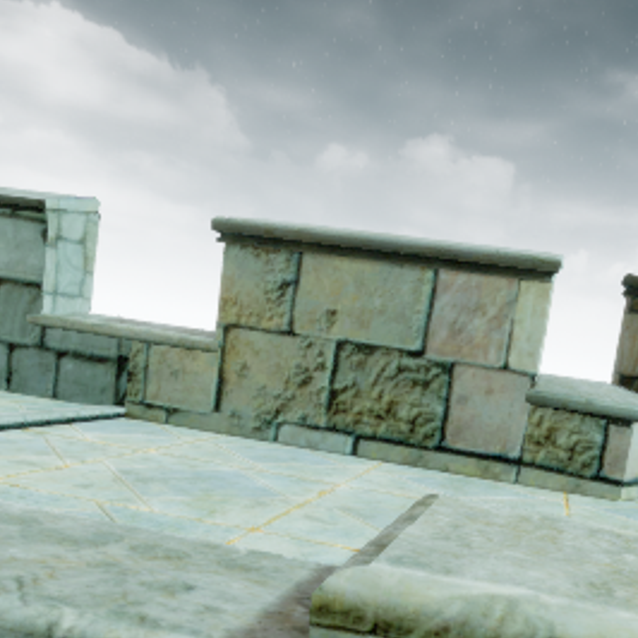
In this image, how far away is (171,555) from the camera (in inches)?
77.4

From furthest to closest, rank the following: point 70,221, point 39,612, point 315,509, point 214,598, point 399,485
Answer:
1. point 70,221
2. point 399,485
3. point 315,509
4. point 214,598
5. point 39,612

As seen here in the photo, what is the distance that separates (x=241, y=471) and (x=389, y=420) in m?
1.34

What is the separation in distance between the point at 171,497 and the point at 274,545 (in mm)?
759

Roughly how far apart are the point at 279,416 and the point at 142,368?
1.08 meters

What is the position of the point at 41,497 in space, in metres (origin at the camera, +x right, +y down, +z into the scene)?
(-1.07, 0.72, 3.07)

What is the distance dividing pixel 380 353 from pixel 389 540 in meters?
3.76

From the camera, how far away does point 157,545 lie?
2038mm

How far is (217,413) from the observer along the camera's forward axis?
5.53 m

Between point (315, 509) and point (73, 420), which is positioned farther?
point (73, 420)

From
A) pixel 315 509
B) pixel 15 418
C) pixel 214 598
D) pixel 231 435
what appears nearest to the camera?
pixel 214 598

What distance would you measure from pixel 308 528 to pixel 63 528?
1.16 meters

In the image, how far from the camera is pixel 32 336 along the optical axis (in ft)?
19.7

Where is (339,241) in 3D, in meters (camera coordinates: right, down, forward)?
(0.16, -0.47, 5.27)

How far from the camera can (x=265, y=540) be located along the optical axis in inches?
110

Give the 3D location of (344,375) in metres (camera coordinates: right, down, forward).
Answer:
(0.18, 0.41, 5.26)

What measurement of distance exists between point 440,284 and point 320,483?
5.59 feet

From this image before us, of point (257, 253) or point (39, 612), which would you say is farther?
point (257, 253)

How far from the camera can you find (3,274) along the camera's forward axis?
6.08m

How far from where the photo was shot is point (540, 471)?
4.80 meters

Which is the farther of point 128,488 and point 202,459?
point 202,459

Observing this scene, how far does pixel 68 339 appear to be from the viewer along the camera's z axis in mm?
5920

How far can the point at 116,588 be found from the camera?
65.8 inches
